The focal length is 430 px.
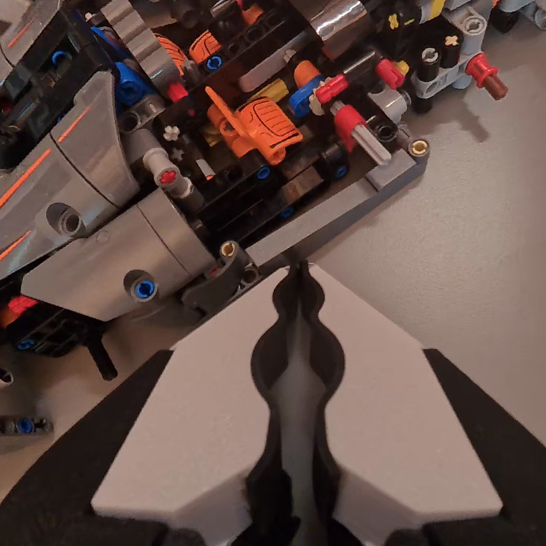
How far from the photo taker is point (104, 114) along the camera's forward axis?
0.371 feet

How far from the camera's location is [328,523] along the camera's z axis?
0.414 ft

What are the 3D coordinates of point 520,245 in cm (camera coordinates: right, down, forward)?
(8.3, -0.9, 14.0)

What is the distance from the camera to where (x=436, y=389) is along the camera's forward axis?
8.1 centimetres

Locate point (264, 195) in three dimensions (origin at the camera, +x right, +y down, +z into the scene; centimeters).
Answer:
(-0.2, -2.4, 14.6)

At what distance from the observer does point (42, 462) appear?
7.0 centimetres

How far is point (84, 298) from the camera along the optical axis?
11.8cm

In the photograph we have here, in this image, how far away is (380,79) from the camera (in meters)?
0.139

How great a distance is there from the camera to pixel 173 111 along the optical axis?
0.133m

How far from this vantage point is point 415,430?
7.3cm

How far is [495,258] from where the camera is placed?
141 millimetres
